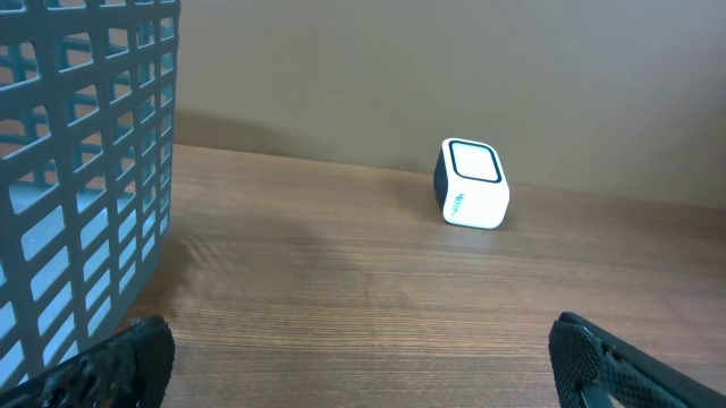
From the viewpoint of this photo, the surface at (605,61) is 60 centimeters away.
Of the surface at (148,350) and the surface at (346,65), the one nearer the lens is the surface at (148,350).
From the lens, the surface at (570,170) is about 70 centimeters away.
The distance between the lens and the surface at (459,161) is 53 centimeters.
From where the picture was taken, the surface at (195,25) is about 51 centimeters away.
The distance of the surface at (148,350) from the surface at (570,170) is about 76 centimeters.
